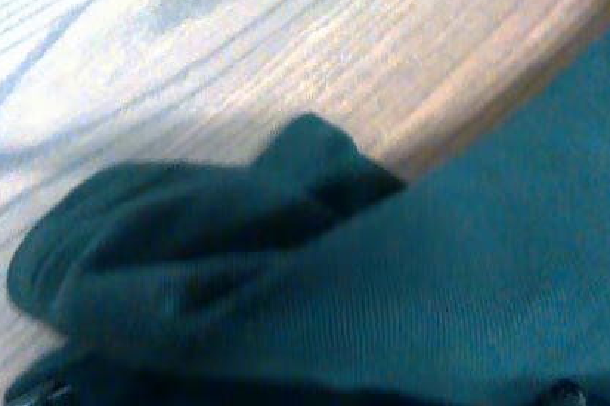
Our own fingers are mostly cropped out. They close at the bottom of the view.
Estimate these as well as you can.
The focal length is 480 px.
| the cloth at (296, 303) lateral position vs fingertips | 0.2 cm left. |
| tool-frame up/down offset to the cloth | 0.9 cm up. |
| the cloth distance along gripper axis | 2.3 cm. |
